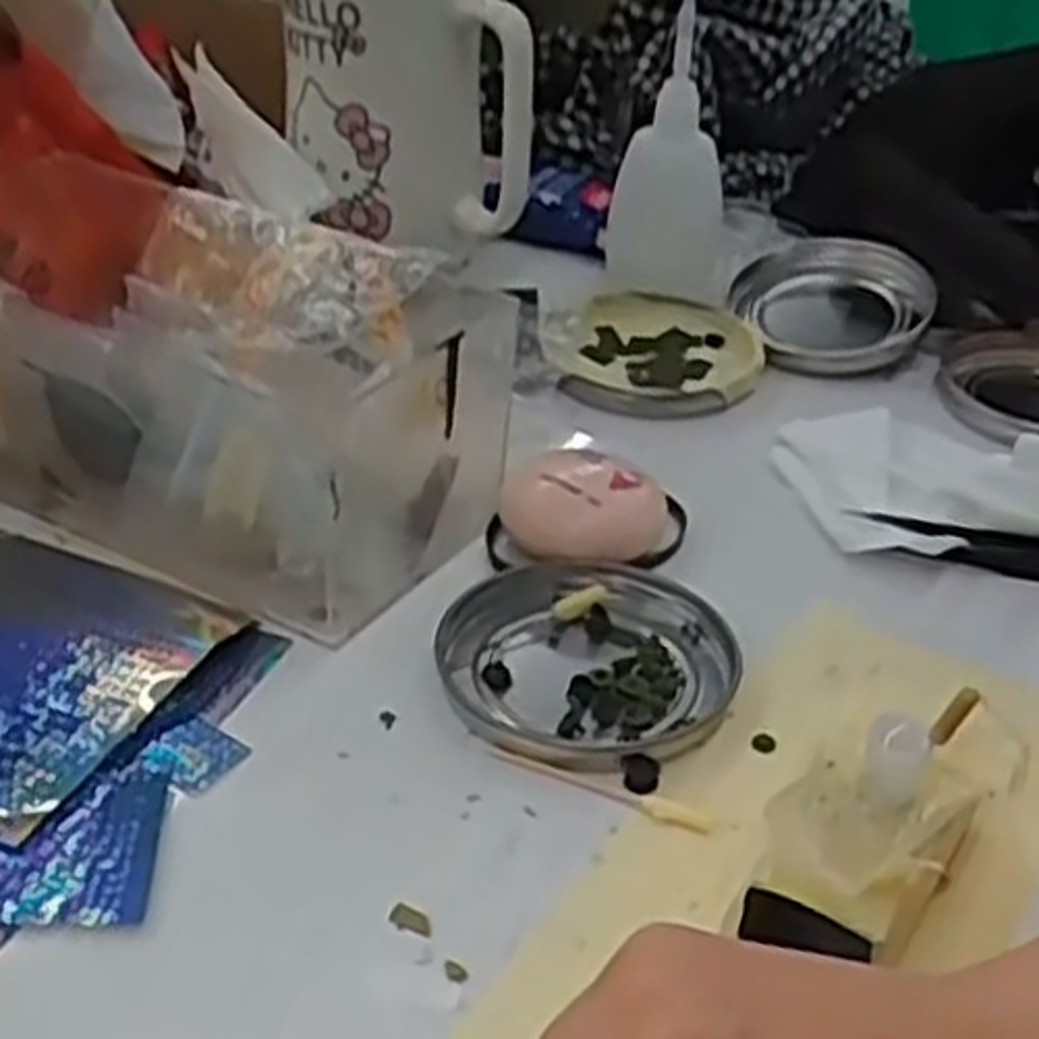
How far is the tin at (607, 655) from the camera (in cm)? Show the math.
Edges: (436, 667), (743, 667)
Real span ≈ 8.2 cm
Apparent span = 743 - 436 = 307 px
Focal length ≈ 1410 px
Depth = focal length · real span / apparent span = 1410 · 8.2 / 307 = 37.7 cm
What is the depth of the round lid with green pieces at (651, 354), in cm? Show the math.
Edges: (537, 336), (762, 374)
Real span ≈ 8.4 cm
Apparent span = √((762 - 537)² + (374 - 336)²) = 228 px
Depth = focal length · real span / apparent span = 1410 · 8.4 / 228 = 51.9 cm
